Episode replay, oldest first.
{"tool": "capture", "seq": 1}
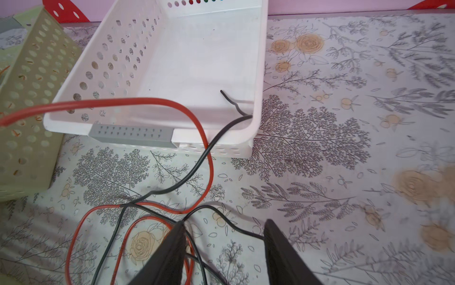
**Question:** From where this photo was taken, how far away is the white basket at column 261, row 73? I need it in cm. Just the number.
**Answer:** 12.5

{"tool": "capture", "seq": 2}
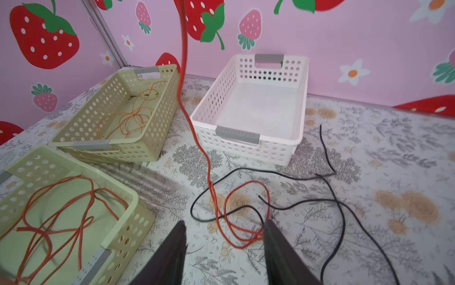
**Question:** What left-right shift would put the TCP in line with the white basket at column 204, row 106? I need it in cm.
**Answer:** left: 4.2

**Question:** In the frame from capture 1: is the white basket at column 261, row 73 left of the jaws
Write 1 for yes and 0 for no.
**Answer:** 0

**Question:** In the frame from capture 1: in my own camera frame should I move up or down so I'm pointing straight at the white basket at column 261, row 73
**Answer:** up

